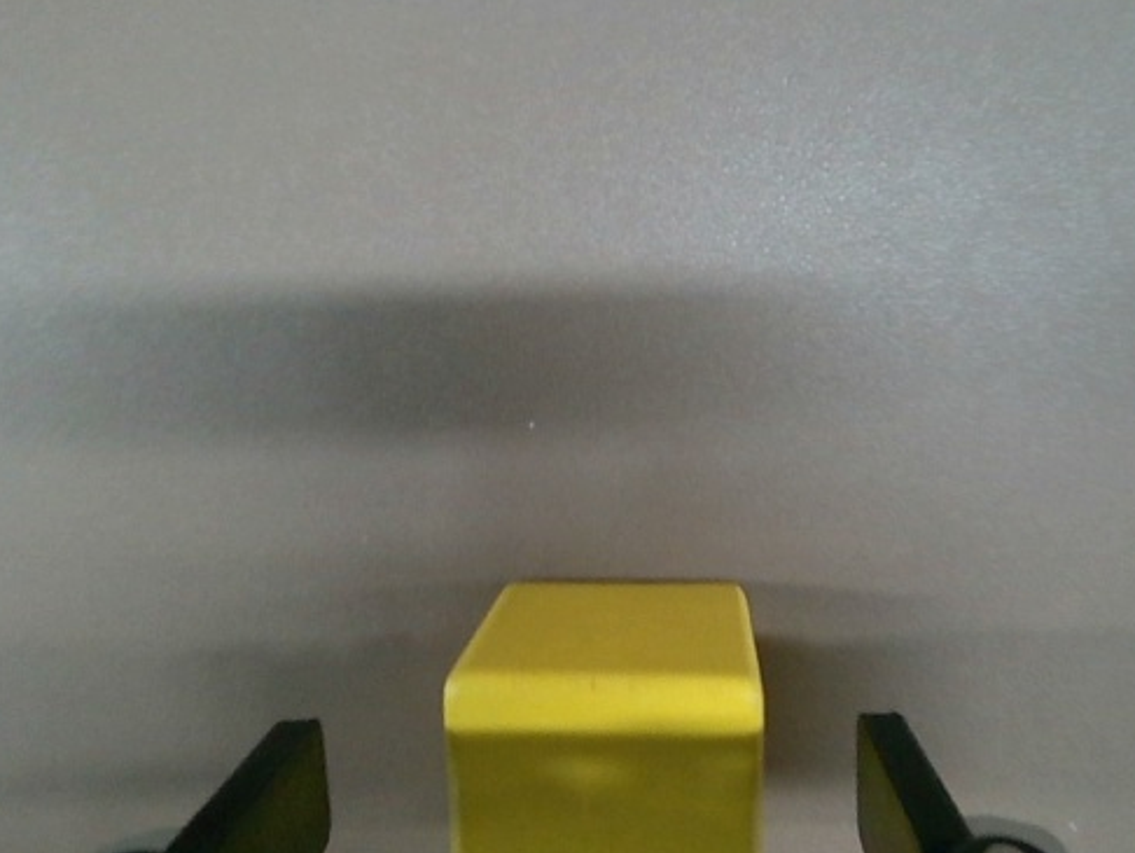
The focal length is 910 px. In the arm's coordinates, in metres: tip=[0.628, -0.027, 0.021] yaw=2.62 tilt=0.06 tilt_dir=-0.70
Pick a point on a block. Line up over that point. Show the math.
Block: at (606, 781)
Spot straight below the gripper: (593, 737)
Offset right in the picture ≈ 0.005 m
Offset up in the picture ≈ 0.007 m, ignoring height (the point only appears below the landing spot because of the viewpoint)
Picture right, in the arm's axes = (cos(yaw), sin(yaw)) = (cos(2.62), sin(2.62)) = (-0.867, 0.498)
Picture up, in the arm's axes = (-sin(yaw), cos(yaw)) = (-0.498, -0.867)
Move = offset right × picture right + offset up × picture up = 0.005 × (-0.867, 0.498) + 0.007 × (-0.498, -0.867) = (-0.008, -0.004) m
Goal = tip + move = (0.628, -0.027) + (-0.008, -0.004) = (0.620, -0.031) m
Distance to move = √((-0.008)² + (-0.004)²) = 0.009 m
Lined up to begin with (within 0.02 m)? 0.009 < 0.02, so yes
